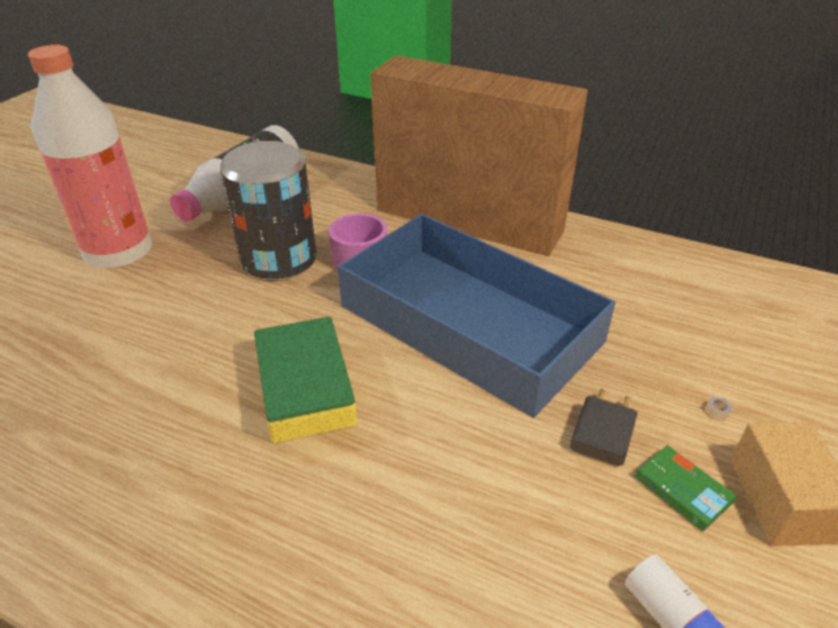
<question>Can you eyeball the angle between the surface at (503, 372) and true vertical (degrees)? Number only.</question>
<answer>0</answer>
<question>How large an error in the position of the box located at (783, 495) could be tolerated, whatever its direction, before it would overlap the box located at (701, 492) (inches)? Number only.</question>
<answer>0.5</answer>
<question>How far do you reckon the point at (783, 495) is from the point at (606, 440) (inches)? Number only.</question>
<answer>4.3</answer>
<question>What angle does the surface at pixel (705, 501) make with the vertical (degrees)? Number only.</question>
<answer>90</answer>
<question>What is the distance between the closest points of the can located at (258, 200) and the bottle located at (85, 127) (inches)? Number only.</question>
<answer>3.8</answer>
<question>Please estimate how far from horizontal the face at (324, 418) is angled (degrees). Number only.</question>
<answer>89</answer>
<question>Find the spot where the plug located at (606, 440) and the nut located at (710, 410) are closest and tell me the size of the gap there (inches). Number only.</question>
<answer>2.2</answer>
